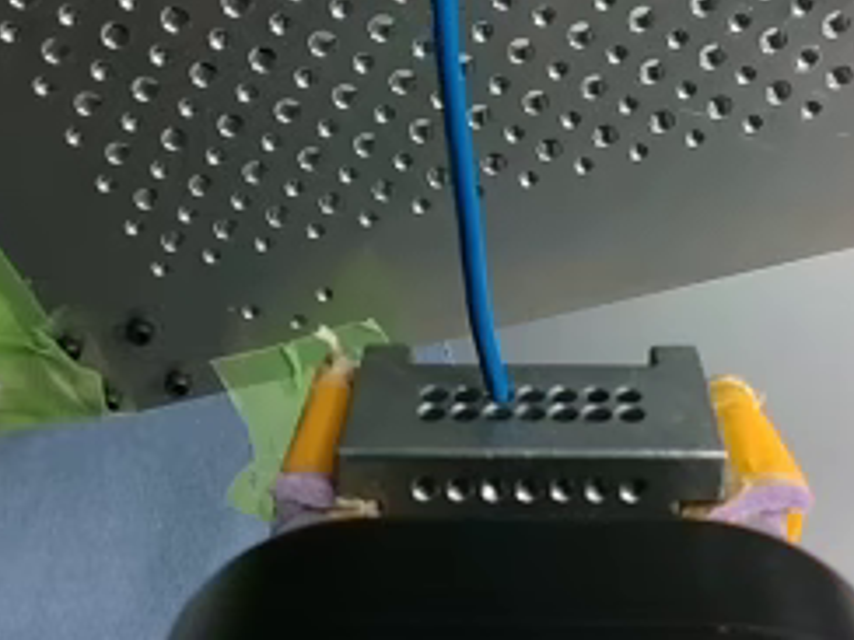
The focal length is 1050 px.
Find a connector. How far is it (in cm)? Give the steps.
Pixel: (530, 459)
Opposite edges: (341, 431), (719, 431)
Apparent size = 719 - 341 = 378 px
True size ~ 4.0 cm
Depth = focal length * true size / apparent size = 1050 * 4.0 / 378 = 11.1 cm
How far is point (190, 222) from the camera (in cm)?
37.8
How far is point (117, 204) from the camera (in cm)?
37.1
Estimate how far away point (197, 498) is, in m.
0.574
